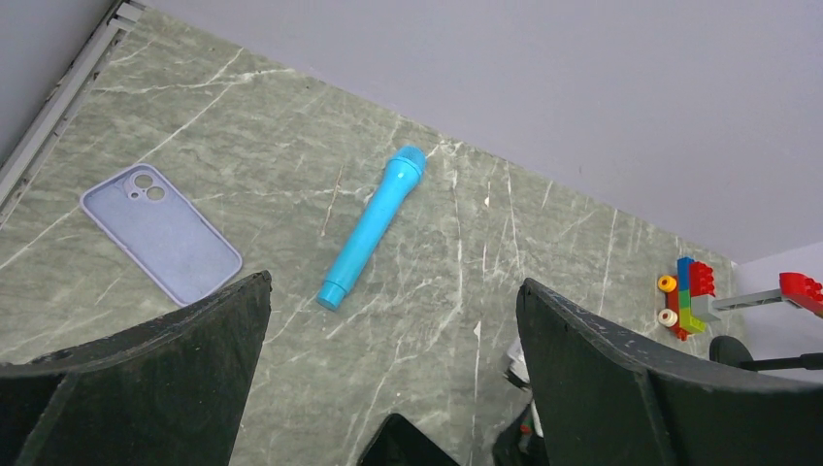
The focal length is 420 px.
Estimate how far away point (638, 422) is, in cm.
7.0
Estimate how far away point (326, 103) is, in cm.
56.7
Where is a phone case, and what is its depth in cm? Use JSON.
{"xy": [135, 204], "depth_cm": 42.1}
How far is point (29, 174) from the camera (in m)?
0.394
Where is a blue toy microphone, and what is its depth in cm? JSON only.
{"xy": [407, 164], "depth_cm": 53.2}
